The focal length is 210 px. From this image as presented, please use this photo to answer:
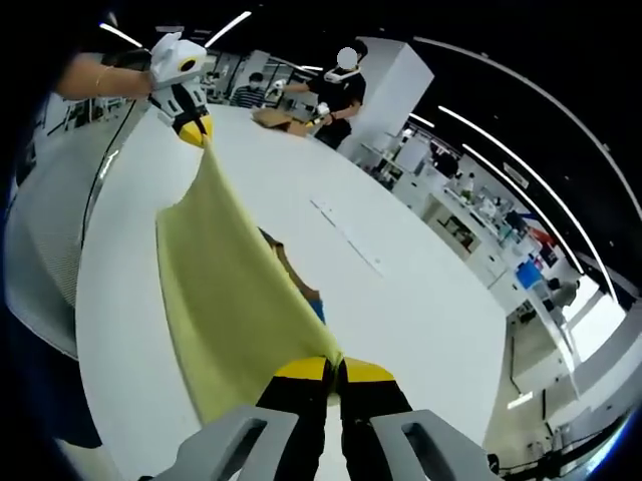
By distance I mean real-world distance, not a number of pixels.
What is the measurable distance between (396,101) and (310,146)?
2312mm

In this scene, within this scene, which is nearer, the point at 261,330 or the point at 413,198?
the point at 261,330

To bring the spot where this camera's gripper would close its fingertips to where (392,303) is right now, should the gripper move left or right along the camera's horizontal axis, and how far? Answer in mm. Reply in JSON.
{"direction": "right", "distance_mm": 116}

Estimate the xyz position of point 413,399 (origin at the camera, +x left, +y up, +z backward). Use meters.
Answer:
(-0.133, -0.229, -0.271)

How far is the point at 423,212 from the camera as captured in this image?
238.3 cm

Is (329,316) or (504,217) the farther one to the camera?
(504,217)

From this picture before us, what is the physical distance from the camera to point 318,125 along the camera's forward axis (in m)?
1.34

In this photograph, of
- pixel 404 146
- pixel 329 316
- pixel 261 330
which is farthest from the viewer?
pixel 404 146

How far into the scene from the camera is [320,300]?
13.14 inches

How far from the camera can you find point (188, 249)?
8.49 inches

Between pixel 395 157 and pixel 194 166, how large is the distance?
2.35 metres

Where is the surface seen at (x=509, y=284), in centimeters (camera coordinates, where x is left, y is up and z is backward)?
(-178.3, -26.0, -158.2)

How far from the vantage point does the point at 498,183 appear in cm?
436.8

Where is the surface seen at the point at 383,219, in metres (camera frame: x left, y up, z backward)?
(-0.183, 0.134, -0.724)

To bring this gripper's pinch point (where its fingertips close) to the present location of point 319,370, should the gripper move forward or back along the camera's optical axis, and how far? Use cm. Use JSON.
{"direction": "back", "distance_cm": 3.8}

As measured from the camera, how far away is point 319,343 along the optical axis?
11.9 centimetres

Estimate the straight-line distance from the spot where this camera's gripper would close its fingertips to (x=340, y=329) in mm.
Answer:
201

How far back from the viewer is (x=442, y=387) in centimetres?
30.9

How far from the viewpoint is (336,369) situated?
10.8 cm

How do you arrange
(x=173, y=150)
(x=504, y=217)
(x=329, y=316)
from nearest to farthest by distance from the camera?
(x=329, y=316) → (x=173, y=150) → (x=504, y=217)

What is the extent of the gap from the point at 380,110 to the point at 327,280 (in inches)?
115.38

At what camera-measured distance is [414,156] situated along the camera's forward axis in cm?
209.4

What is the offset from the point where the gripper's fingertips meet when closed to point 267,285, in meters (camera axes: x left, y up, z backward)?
(0.055, 0.037, -0.011)

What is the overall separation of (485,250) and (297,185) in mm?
2005

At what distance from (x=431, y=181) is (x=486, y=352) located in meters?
2.11

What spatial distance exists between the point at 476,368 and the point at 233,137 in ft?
3.79

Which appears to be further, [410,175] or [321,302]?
[410,175]
